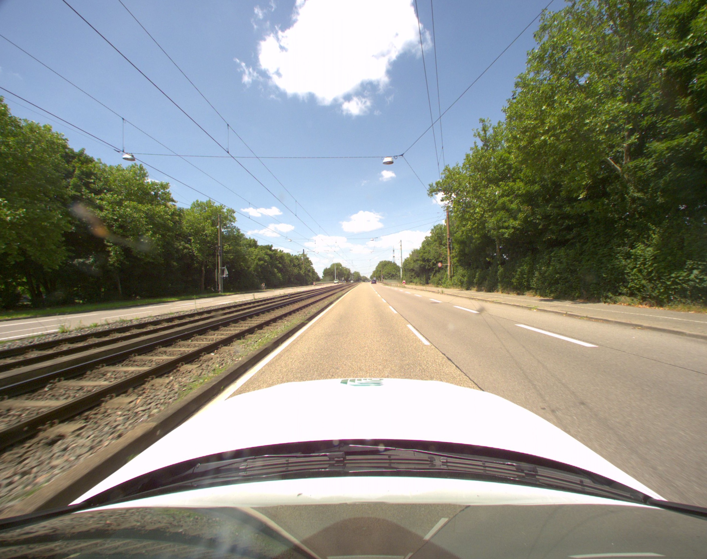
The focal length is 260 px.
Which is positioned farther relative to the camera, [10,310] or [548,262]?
[10,310]

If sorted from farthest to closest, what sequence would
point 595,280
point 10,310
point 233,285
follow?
point 233,285 > point 10,310 > point 595,280

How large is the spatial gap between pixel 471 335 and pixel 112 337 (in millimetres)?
10559

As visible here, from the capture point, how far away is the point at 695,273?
947 centimetres

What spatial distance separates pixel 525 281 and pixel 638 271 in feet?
27.0

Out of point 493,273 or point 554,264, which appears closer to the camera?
point 554,264

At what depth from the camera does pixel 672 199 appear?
415 inches

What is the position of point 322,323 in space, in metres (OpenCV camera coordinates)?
(-1.29, 1.60, 9.45)

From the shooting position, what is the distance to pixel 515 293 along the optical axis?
2106 cm

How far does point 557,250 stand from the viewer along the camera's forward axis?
16.4 m

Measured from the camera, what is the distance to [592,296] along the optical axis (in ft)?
46.1

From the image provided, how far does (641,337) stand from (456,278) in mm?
28800

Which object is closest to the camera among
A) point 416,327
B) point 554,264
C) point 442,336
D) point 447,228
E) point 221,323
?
point 442,336

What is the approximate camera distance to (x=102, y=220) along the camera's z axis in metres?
28.5

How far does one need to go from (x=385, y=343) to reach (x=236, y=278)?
165ft

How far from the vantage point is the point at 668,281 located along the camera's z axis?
10.3 metres

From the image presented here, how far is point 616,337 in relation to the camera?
6774mm

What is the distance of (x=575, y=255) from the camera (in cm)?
1515

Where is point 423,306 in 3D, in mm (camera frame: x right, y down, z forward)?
(3621, 1549, 14694)

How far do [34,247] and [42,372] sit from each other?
869 inches

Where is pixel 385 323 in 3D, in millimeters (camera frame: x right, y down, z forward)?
(947, 1552, 9117)

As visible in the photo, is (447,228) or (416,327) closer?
(416,327)

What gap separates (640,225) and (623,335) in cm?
818
